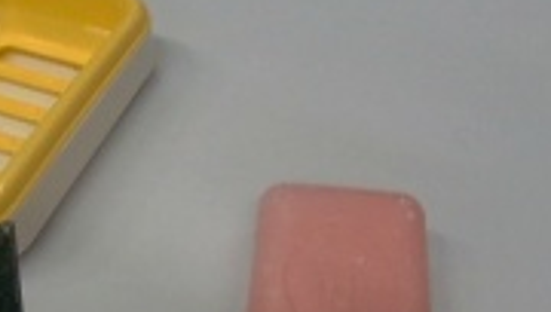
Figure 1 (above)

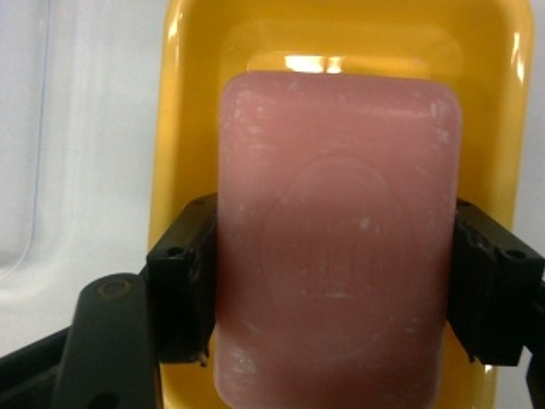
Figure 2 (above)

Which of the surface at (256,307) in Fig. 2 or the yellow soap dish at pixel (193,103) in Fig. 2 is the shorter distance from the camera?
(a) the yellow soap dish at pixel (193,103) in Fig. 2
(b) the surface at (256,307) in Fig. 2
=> b
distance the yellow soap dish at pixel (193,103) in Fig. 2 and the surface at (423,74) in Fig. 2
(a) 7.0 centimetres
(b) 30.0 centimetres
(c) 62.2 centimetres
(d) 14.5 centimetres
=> a
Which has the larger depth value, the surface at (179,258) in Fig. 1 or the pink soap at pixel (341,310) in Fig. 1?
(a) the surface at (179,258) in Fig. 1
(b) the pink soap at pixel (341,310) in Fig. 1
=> a
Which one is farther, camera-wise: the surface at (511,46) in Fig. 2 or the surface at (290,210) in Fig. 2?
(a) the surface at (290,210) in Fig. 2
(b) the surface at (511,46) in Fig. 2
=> b
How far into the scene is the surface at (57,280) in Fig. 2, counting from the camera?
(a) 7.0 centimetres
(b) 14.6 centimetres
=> b
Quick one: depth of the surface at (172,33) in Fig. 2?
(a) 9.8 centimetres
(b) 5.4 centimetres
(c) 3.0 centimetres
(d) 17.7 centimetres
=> a
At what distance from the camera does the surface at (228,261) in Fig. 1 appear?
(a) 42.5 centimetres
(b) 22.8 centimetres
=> b
